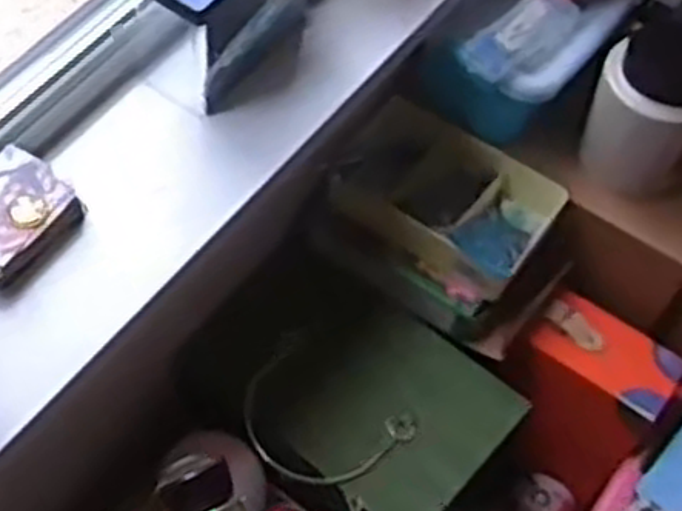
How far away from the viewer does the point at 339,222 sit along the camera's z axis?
3.273 feet

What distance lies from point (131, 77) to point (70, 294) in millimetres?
188

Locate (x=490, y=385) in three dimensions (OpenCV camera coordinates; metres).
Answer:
(0.136, 0.120, 0.987)

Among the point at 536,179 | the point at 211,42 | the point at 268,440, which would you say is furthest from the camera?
the point at 536,179

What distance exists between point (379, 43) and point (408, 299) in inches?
9.90

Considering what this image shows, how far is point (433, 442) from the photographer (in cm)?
94.6

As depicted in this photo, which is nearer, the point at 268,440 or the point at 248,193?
the point at 248,193

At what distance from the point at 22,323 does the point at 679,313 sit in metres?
0.616

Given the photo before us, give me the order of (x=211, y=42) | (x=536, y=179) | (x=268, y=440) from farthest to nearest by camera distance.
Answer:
(x=536, y=179)
(x=268, y=440)
(x=211, y=42)

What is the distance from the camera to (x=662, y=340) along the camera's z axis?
1051 millimetres

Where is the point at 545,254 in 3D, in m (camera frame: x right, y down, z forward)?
(0.197, -0.001, 1.051)

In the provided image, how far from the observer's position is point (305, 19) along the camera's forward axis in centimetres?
87.5

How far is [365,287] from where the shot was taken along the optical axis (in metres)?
0.999

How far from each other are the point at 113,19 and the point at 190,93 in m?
0.088

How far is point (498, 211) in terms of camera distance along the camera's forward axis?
102.5cm

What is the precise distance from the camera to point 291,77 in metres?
0.853

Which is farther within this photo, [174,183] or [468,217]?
[468,217]

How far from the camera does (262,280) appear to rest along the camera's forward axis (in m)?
0.979

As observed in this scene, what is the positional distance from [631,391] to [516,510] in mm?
172

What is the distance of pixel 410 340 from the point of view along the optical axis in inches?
39.09

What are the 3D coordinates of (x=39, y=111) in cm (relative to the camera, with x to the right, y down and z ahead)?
(-22.3, -10.7, 76.1)

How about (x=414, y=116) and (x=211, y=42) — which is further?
(x=414, y=116)

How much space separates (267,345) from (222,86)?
278 mm
